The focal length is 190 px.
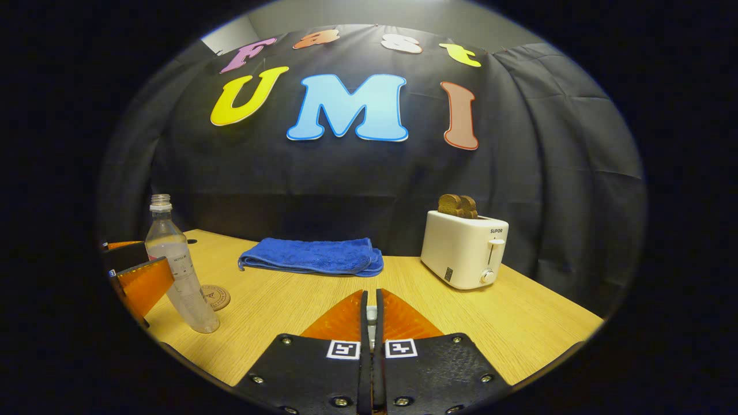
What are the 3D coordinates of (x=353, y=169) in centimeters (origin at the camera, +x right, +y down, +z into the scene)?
(-4.5, -13.4, 49.6)

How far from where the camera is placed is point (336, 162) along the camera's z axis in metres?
0.489

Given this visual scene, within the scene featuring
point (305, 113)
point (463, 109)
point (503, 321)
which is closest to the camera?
point (503, 321)

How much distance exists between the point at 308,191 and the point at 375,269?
0.298 metres

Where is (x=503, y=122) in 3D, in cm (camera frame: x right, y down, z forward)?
(52.8, -40.3, 50.7)

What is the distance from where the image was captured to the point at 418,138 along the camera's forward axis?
50.0 cm

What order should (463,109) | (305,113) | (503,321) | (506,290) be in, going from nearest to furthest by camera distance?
(503,321) < (506,290) < (305,113) < (463,109)

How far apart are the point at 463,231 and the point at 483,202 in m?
0.322

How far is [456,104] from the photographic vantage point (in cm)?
49.8

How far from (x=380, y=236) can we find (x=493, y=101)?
2.551 ft

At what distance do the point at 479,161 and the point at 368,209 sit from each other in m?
0.425

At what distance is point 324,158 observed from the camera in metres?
0.485

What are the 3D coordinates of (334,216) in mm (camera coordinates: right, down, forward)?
(-100, 14, 516)

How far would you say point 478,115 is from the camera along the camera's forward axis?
512mm

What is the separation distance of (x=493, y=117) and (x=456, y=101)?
177 mm

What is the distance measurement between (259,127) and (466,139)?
0.677 meters

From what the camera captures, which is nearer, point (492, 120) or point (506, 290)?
point (506, 290)

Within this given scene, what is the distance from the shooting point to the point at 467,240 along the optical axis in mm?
309

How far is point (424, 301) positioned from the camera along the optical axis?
29.4cm

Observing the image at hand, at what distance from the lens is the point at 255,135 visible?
452mm

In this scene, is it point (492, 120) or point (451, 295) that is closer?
point (451, 295)

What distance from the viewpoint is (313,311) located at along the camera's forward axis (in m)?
0.245
